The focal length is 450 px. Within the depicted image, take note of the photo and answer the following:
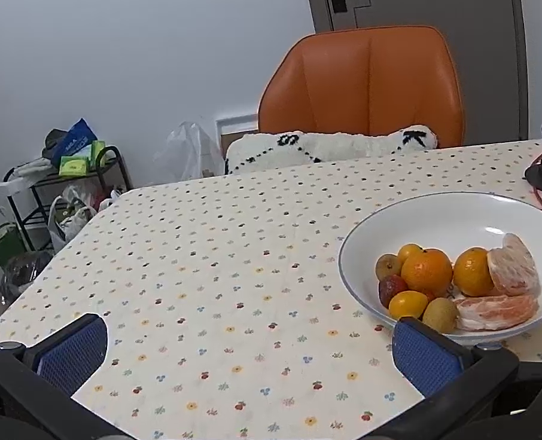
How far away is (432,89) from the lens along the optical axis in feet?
2.610

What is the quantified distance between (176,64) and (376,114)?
117.3 centimetres

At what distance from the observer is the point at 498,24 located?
1533 mm

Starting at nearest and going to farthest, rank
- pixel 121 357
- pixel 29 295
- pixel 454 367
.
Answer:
pixel 454 367
pixel 121 357
pixel 29 295

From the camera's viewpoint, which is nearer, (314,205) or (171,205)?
(314,205)

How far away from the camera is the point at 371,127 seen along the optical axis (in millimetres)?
950

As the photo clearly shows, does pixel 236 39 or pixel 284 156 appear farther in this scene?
pixel 236 39

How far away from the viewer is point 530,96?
1609 mm

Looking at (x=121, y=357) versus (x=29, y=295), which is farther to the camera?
(x=29, y=295)

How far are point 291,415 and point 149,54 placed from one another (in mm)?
1829

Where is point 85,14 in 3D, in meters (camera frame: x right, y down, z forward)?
(-0.829, -0.928, 1.736)

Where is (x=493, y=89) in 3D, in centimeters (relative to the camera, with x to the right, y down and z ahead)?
(95.2, -54.4, 167.2)

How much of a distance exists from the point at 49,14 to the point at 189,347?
2.002m

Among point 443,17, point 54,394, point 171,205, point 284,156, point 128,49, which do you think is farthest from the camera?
point 128,49

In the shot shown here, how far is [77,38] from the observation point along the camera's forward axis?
1.797 m

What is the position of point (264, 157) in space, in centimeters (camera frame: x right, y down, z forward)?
(-1.3, -13.2, 94.0)

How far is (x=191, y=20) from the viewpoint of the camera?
1716 mm

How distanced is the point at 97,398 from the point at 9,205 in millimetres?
2123

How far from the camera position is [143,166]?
6.787ft

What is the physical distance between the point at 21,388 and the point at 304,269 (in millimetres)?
372

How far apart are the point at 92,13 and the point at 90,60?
0.738ft

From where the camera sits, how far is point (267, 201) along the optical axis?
58.4cm

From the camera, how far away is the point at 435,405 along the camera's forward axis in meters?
0.068
